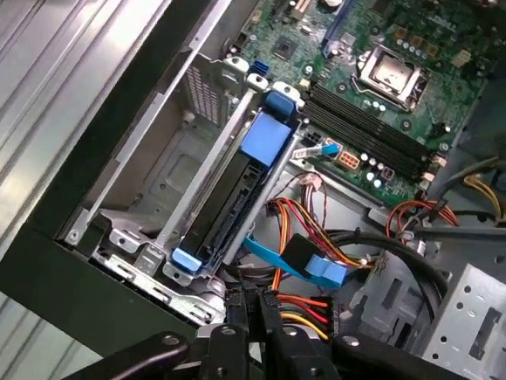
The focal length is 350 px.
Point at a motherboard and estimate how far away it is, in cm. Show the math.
Position in the image: (388, 47)
Opposite edges: (260, 1), (469, 113)
Size in pixels = sqrt((469 - 260)^2 + (113 - 1)^2) = 237 px
Physical size ≈ 25.3 cm
Depth = focal length * physical size / size in pixels = 350 * 25.3 / 237 = 37.4 cm
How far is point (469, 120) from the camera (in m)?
0.364
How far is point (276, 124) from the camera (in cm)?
20.7
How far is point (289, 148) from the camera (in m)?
0.216
